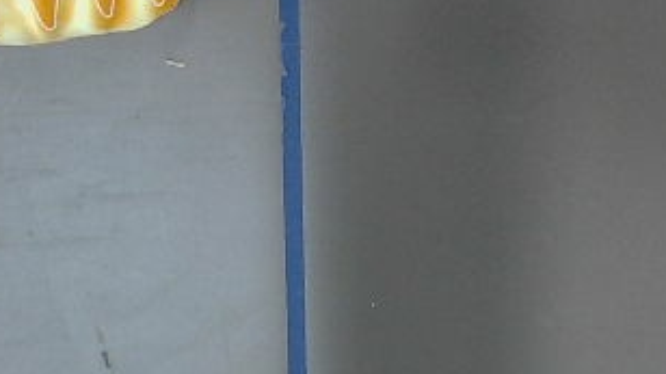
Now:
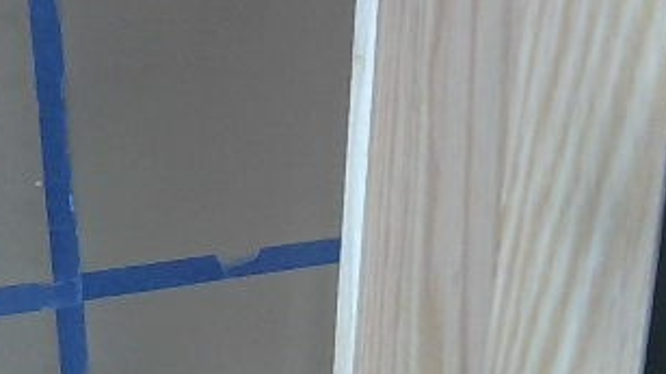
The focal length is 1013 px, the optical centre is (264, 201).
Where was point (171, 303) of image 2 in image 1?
out of view
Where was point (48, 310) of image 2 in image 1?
out of view
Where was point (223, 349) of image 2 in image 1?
out of view
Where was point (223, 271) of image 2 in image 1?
out of view
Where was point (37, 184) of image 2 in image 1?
out of view
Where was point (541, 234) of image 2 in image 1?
out of view
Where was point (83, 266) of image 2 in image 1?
out of view
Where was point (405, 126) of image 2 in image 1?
out of view
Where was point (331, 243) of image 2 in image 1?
out of view
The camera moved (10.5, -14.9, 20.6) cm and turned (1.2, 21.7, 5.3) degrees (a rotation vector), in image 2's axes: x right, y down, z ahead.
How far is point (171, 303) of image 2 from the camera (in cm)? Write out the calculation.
In image 1: out of view, so can't triangulate
Depth by eye ≈ 35.3 cm
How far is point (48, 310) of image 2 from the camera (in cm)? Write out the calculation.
In image 1: out of view, so can't triangulate
Depth by eye ≈ 33.8 cm
